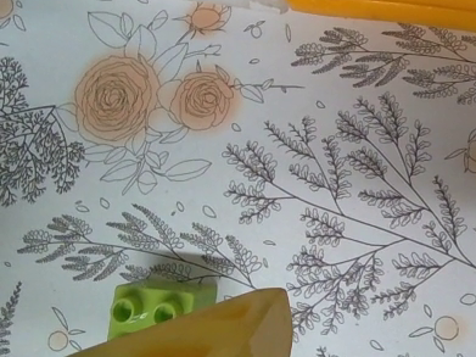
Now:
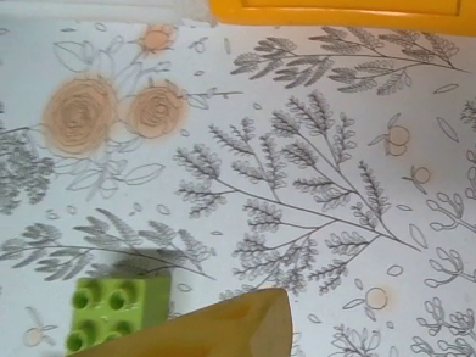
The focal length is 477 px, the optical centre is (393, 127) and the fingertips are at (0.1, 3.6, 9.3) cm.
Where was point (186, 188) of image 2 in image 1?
[236, 189]
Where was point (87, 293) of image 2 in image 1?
[128, 303]
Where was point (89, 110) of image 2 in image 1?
[126, 92]
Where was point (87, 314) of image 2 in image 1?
[127, 327]
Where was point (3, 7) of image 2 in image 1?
out of view
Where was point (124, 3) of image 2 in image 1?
out of view
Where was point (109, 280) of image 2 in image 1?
[151, 289]
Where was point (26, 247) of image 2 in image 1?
[51, 241]
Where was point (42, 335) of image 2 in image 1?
[67, 340]
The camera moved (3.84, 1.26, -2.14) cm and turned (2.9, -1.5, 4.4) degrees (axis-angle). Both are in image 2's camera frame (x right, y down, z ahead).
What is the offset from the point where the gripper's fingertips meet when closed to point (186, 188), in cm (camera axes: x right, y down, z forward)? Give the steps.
In image 1: (236, 189)
Lens distortion: small
Without the rotation = (236, 189) rotated by (-2.9, 1.5, -4.4) degrees = (255, 225)
Shift in x = 255 - 186 = 69 px
Pixels from centre = 255 - 393 = -138 px
Depth = (focal length × move right - pixels from centre × move ahead) / shift = (477 × 3.84 - (-138) × (-2.14)) / 69 = (1831.68 - 295.32) / 69 = 1536.36 / 69 = 22.3 cm
Right of the camera = (x - centre x) × depth / focal length = (186 - 393) × 22.3 / 477 = -9.7 cm
Down from the camera = (y - centre y) × depth / focal length = (188 - 127) × 22.3 / 477 = 2.9 cm
Offset = (right, down, depth) - fingertips = (-9.7, 2.9, 22.3) - (0.1, 3.6, 9.3) = (-9.8, -0.7, 13.0) cm
Would closing now pinch that exact spot? no
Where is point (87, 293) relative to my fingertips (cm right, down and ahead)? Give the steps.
In image 1: (128, 303)
Lens distortion: small
Without the rotation = (128, 303) rotated by (-2.9, 1.5, -4.4) degrees = (154, 348)
Shift in x = 154 - 87 = 67 px
Pixels from centre = 154 - 393 = -239 px
Depth = (focal length × move right - pixels from centre × move ahead) / shift = (477 × 3.84 - (-239) × (-2.14)) / 67 = (1831.68 - 511.46) / 67 = 1320.22 / 67 = 19.7 cm
Right of the camera ≈ -12.8 cm
Down from the camera ≈ 6.9 cm
Offset = (right, down, depth) - fingertips = (-12.8, 6.9, 19.7) - (0.1, 3.6, 9.3) = (-12.9, 3.3, 10.4) cm
Would closing now pinch that exact spot? no
